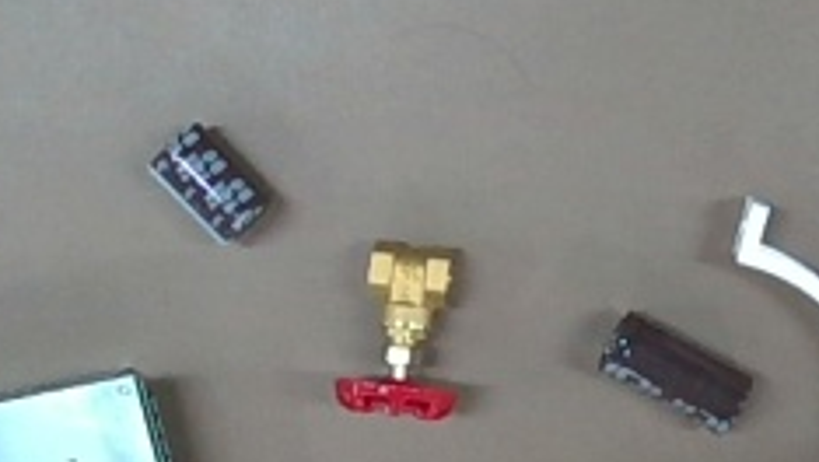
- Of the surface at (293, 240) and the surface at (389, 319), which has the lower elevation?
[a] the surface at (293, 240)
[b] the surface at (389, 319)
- [a]
